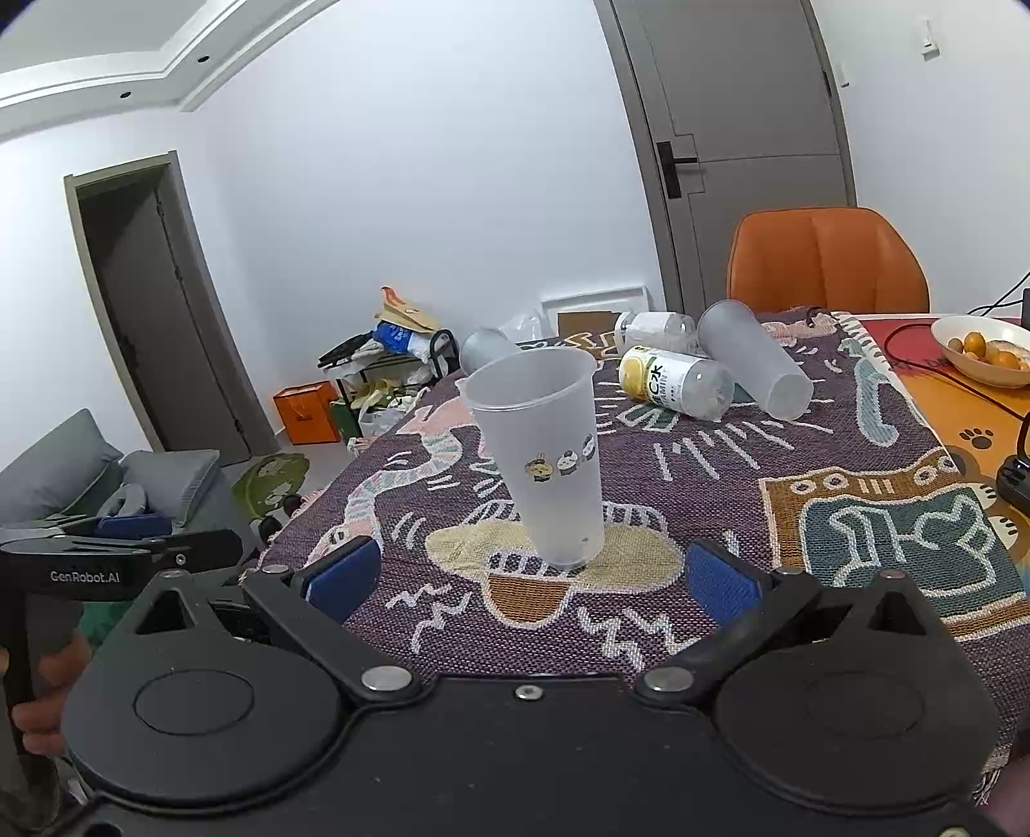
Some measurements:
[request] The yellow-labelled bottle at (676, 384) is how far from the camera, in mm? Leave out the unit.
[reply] 472
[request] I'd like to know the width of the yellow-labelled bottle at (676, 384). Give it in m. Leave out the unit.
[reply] 0.062
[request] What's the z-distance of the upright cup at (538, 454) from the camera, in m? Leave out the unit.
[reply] 0.290
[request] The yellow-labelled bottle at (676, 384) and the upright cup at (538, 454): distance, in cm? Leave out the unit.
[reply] 24.0
